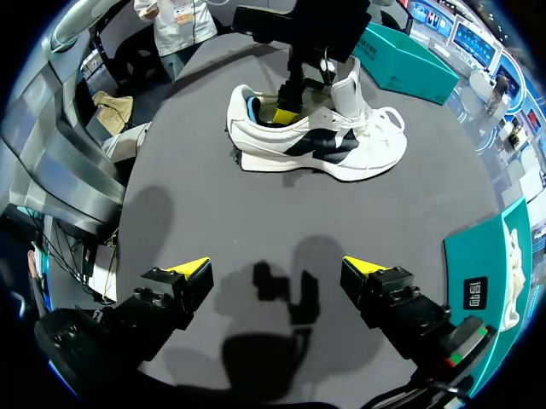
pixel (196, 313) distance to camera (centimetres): 19.9
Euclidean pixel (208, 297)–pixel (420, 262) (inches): 12.9
